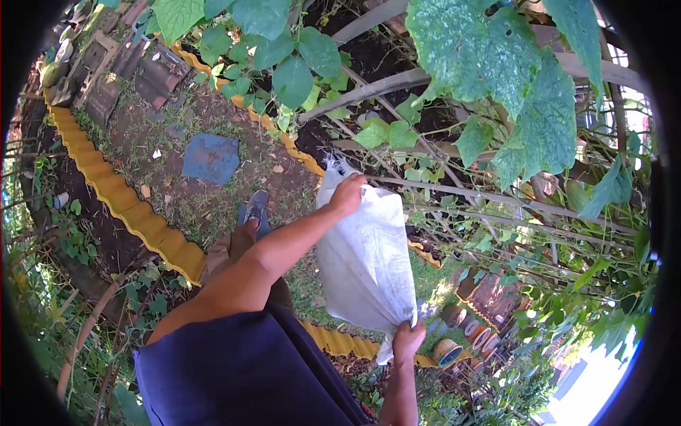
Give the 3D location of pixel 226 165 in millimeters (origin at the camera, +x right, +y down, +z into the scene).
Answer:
(-615, -250, 1142)

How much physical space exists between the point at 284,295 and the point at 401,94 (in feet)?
2.451

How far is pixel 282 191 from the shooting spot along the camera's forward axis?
1.322 meters

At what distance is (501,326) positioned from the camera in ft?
8.618

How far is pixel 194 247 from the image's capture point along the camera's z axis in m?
1.147

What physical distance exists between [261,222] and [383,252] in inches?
35.23

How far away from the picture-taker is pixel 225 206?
3.988 ft

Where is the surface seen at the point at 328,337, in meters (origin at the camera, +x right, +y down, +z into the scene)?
(-0.033, 1.059, 1.566)

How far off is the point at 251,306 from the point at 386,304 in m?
0.343

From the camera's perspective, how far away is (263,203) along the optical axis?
1.259 m

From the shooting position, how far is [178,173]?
1.055 metres

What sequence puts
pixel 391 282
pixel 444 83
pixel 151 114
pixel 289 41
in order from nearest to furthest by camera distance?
pixel 444 83 → pixel 289 41 → pixel 391 282 → pixel 151 114

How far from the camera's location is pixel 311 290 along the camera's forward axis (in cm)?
152.2

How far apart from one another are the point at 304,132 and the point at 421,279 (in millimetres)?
1670

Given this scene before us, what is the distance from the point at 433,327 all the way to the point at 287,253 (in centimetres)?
267.0

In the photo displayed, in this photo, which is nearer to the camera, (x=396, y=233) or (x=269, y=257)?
(x=269, y=257)

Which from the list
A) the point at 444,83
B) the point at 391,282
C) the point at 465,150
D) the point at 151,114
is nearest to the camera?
the point at 444,83

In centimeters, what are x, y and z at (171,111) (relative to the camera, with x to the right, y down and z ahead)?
(-94.7, -57.5, 92.3)

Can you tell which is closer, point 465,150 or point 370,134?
point 465,150

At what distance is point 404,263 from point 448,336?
2900mm

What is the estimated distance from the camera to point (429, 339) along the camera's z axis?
2.210 meters

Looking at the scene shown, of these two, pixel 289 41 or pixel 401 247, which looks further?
pixel 401 247

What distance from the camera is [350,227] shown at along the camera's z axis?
1.980 ft
